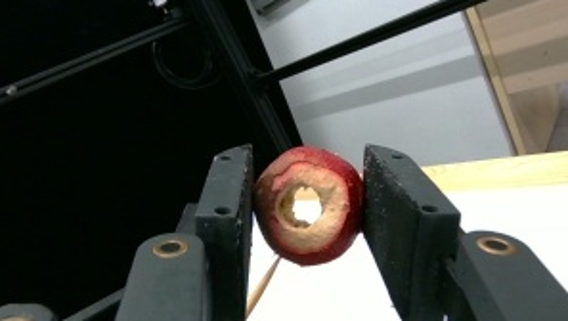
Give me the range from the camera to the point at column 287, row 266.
0.43 m

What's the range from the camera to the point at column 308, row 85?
1.76 m

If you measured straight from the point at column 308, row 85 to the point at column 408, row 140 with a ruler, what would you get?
0.47 m

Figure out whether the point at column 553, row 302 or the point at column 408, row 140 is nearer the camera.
the point at column 553, row 302

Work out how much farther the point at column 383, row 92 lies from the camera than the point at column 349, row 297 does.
1.23 m

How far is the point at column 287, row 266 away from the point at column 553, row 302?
0.38 m

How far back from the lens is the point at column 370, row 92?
1.60 m

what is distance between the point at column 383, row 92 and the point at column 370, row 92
0.05 m

